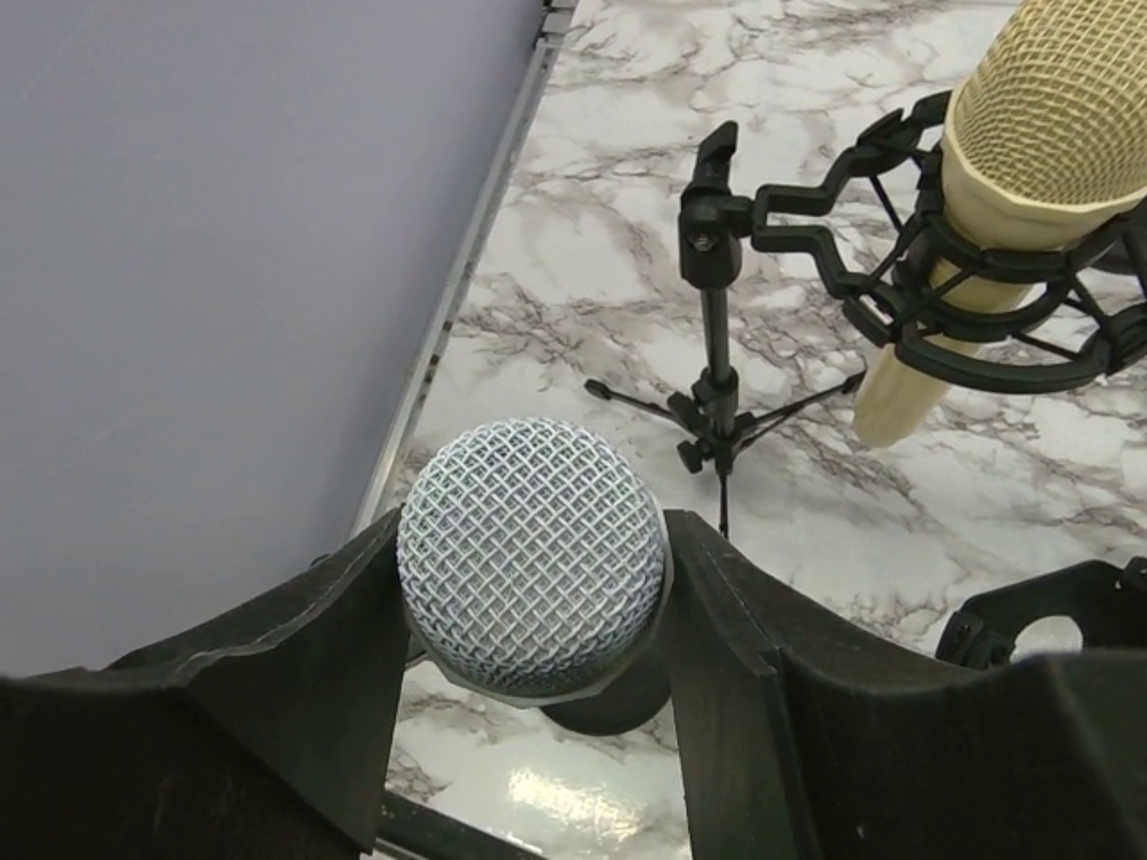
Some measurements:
Please compare the tripod at 714,219 and the microphone at 534,568 and say which is nearer to the camera.
The microphone sits closer.
Does the microphone at 534,568 have a width larger than 7.4 centimetres?
no
Taking depth into account, what's the distance between the tripod at 714,219 and the microphone at 534,568?
It's about 13.4 centimetres.
